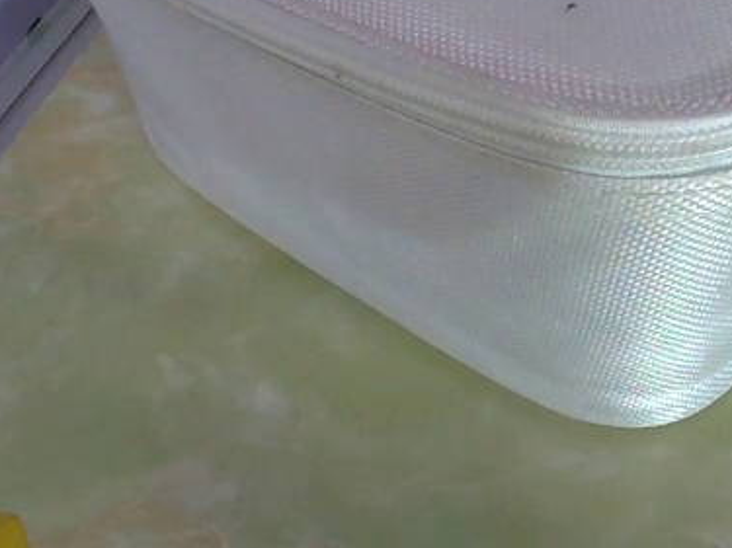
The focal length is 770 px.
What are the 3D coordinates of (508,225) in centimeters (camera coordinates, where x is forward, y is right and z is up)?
(14.3, 2.7, 0.9)

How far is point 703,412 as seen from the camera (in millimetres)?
180

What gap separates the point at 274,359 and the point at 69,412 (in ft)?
0.18

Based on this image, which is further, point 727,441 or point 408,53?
point 727,441

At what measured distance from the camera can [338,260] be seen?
20.3cm

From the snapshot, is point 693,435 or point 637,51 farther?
point 693,435

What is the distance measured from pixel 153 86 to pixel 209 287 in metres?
0.06

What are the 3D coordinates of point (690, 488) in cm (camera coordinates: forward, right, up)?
(16.8, 7.3, -4.8)

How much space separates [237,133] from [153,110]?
4.9 cm

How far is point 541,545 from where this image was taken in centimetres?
16.5

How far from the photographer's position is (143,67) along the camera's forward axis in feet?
0.72

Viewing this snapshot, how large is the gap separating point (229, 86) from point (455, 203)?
0.238ft

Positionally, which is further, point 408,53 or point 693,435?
point 693,435

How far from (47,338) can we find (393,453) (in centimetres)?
10.8

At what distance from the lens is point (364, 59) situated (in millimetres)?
145

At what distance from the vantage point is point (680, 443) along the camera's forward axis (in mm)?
176

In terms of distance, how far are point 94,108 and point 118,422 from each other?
14.5 cm

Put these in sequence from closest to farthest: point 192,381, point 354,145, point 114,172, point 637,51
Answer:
point 637,51, point 354,145, point 192,381, point 114,172

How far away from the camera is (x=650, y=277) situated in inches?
5.45

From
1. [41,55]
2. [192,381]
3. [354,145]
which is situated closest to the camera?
[354,145]

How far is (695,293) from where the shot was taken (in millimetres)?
143

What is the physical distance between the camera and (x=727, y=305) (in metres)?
0.15

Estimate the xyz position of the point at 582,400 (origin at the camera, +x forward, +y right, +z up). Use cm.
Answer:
(17.4, 5.0, -2.9)
